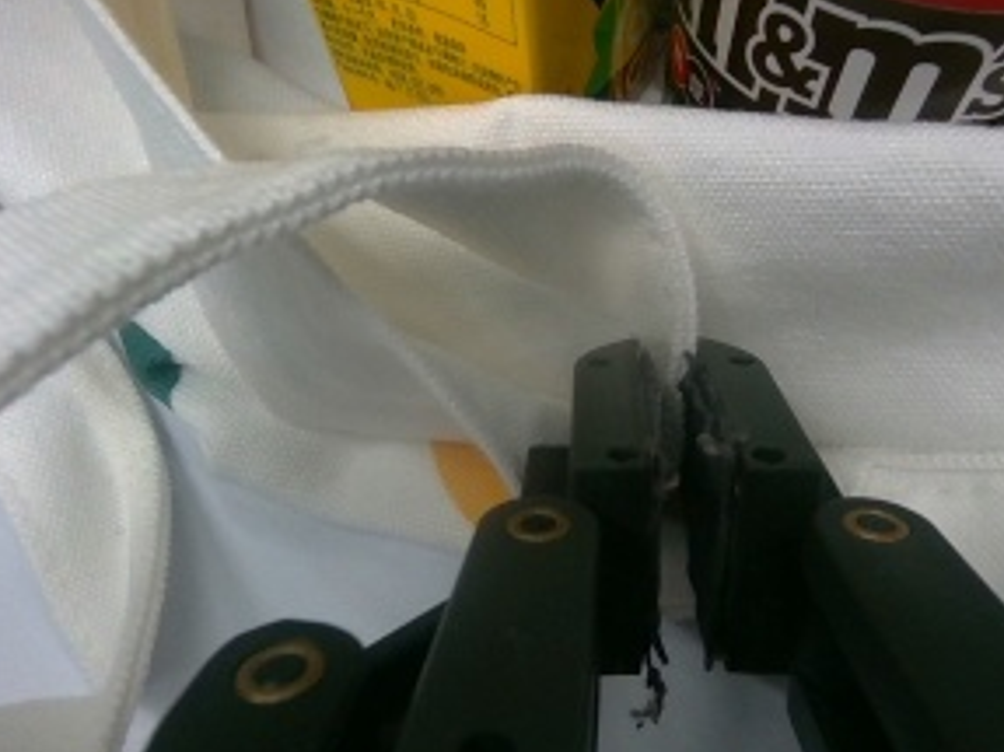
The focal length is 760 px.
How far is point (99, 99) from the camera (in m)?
0.114
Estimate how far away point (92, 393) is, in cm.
12.7
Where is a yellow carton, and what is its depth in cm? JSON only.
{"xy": [456, 29], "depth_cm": 11.0}
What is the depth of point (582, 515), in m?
0.071
